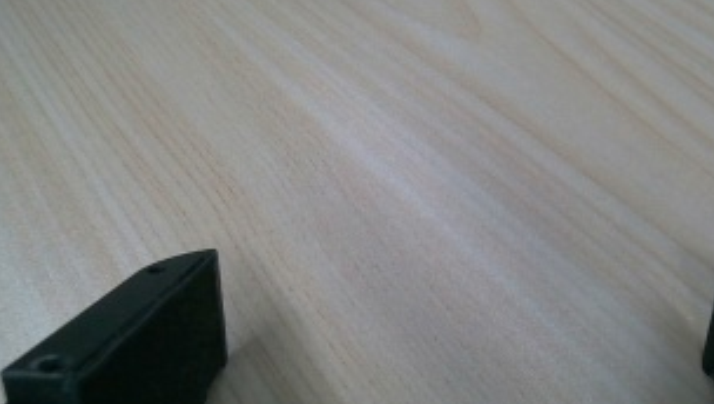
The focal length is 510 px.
which one is more distant the spot at pixel <304, 106> or the spot at pixel <85, 27>
Answer in a sentence.
Of the spot at pixel <304, 106> and the spot at pixel <85, 27>, the camera is farther from the spot at pixel <85, 27>.
How far away from the viewer does the spot at pixel <275, 207> sit in cm? Answer in a sentence.
The spot at pixel <275, 207> sits 11.7 cm from the camera.
Between the spot at pixel <506, 156> and the spot at pixel <492, 395>, which is at greater depth? Answer in a sentence.
Between the spot at pixel <506, 156> and the spot at pixel <492, 395>, the one lying at greater depth is the spot at pixel <506, 156>.
Tell me how far it is between the spot at pixel <31, 198> and the spot at pixel <492, 395>. Report lengths in cm. Answer in a sentence.
A string stretched from the spot at pixel <31, 198> to the spot at pixel <492, 395> would measure 11.1 cm.
How far does the camera sit from the spot at pixel <31, 198> in cm? Answer in a sentence.
In camera coordinates, the spot at pixel <31, 198> has a depth of 12.5 cm.
Give me the depth of the spot at pixel <66, 144>. Report lengths in cm. Answer in a sentence.
The picture puts the spot at pixel <66, 144> at a depth of 13.2 cm.
